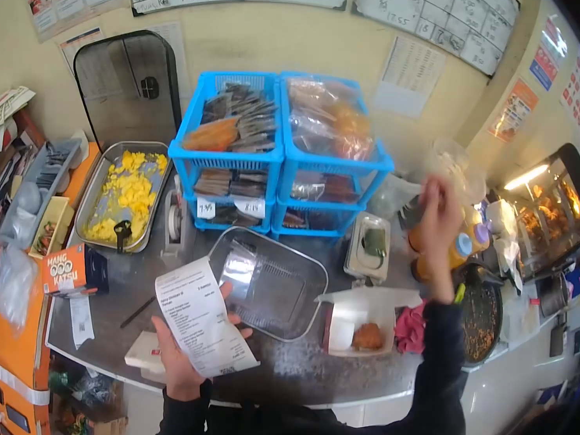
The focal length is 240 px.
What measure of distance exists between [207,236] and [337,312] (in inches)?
15.63

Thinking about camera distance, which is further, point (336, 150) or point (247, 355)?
point (336, 150)

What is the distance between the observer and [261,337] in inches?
21.17

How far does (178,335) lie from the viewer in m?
0.25

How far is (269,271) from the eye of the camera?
0.61 meters

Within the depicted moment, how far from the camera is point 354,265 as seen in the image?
1.815 ft

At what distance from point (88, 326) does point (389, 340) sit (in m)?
0.82

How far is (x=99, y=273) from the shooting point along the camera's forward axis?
0.47 metres

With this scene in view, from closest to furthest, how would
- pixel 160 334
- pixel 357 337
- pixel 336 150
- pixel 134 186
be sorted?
1. pixel 160 334
2. pixel 336 150
3. pixel 357 337
4. pixel 134 186

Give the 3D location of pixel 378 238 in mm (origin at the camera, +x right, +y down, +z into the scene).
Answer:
(232, 54, 597)

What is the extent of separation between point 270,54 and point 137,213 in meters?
0.63

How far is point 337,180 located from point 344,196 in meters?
0.06

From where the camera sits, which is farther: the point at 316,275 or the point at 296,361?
the point at 316,275

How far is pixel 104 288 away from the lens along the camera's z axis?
490mm

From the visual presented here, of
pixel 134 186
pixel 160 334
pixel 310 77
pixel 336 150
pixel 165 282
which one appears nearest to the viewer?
pixel 160 334

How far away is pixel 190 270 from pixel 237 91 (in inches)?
16.56

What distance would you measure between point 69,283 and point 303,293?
23.54 inches

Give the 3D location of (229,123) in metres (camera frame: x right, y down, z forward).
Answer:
(-0.100, -0.161, 0.381)

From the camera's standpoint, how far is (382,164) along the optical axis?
16.33 inches

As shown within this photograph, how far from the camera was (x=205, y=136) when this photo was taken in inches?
14.02

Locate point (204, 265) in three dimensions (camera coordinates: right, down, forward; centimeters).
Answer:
(-10.7, 6.1, 28.8)

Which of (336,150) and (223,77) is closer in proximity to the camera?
(336,150)

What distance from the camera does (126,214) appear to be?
0.60 metres
